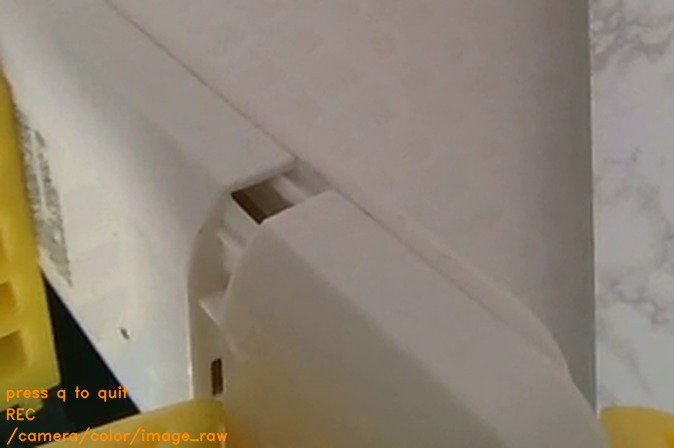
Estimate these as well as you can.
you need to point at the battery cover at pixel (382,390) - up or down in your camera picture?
Up.
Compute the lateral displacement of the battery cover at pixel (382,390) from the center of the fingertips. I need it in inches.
Left 0.1 in.
